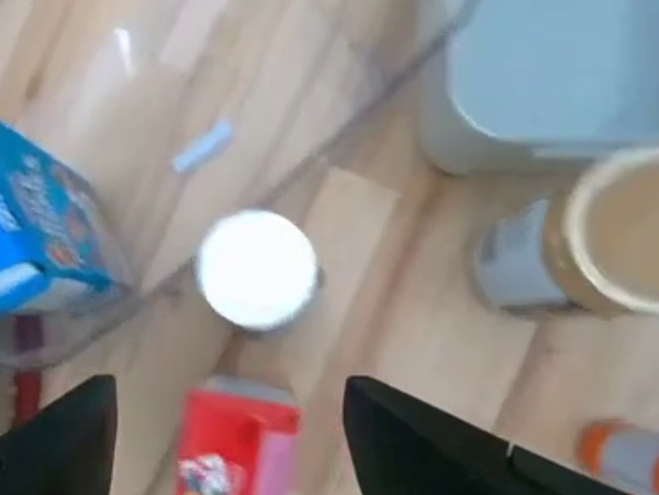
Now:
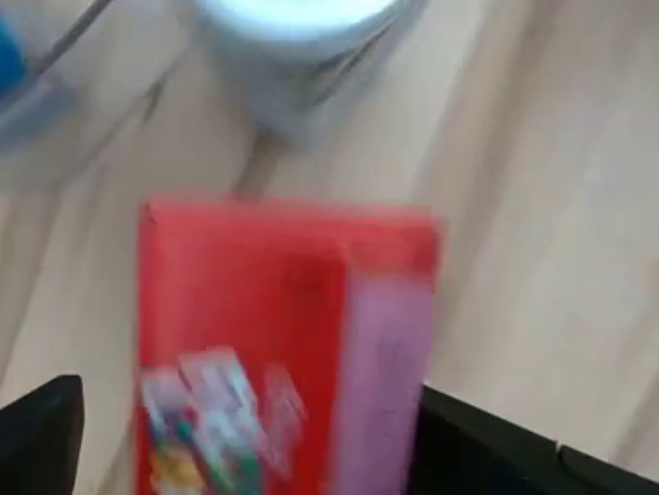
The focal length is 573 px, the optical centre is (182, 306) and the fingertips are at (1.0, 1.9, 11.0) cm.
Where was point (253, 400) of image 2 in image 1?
[224, 476]
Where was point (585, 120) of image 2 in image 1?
[421, 337]
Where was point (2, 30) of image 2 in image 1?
[105, 276]
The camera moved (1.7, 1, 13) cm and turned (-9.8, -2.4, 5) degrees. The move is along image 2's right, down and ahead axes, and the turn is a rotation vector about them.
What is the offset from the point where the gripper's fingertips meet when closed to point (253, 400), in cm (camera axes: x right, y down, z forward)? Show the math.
In image 1: (224, 476)
Lens distortion: small
Corrected for the turn = (224, 476) rotated by (9.8, 2.4, -5) degrees = (256, 369)
Parallax in y = 369 − 400 = -31 px
Pixels from centre = 369 − 306 = 63 px
Depth = (focal length × move down − pixels from centre × move ahead) ÷ parallax = (573 × 1 − 63 × 13) ÷ (-31) = (573 − 819) ÷ (-31) = -246 ÷ (-31) = 7.9 cm
Right of the camera = (x − centre x) × depth ÷ focal length = (253 − 182) × 7.9 ÷ 573 = 1.0 cm
Down from the camera = (y − centre y) × depth ÷ focal length = (400 − 306) × 7.9 ÷ 573 = 1.3 cm
From the fingertips = (right, down, depth) − fingertips = (1.0, 1.3, 7.9) − (1.0, 1.9, 11.0) = (0.0, -0.6, -3.1) cm
Between the fingers? maybe
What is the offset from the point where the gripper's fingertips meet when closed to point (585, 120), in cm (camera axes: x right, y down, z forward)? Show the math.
In image 1: (421, 337)
Lens distortion: small
Corrected for the turn = (421, 337) rotated by (9.8, 2.4, -5) degrees = (449, 216)
Parallax in x = 449 − 585 = -136 px
Pixels from centre = 449 − 182 = 267 px
Depth = (focal length × move right − pixels from centre × move ahead) ÷ parallax = (573 × 1.7 − 267 × 13) ÷ (-136) = (974.1 − 3471) ÷ (-136) = -2496.9 ÷ (-136) = 18.4 cm
Right of the camera ≈ 13.1 cm
Down from the camera ≈ -6.1 cm
From the fingertips = (right, down, depth) − fingertips = (13.1, -6.1, 18.4) − (1.0, 1.9, 11.0) = (12.1, -8.0, 7.4) cm
Between the fingers? no
